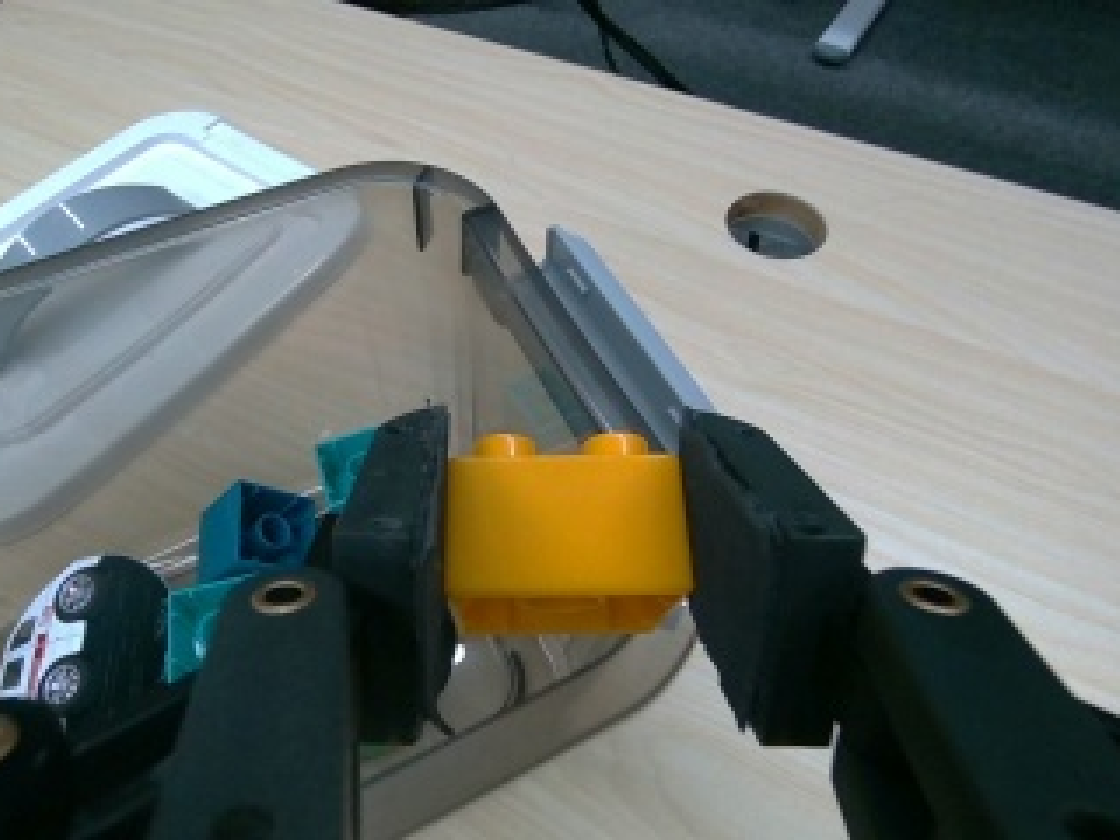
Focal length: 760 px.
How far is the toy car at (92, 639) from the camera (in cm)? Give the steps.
Physical size ≈ 4.5 cm
Endpoints: (26, 613), (162, 667)
Size in the image = √((162 − 26)² + (667 − 613)²) = 146 px
Depth = focal length × physical size / size in the image = 760 × 4.5 / 146 = 23.4 cm
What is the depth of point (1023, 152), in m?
1.381
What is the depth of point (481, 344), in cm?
23.1
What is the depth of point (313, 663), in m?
0.061
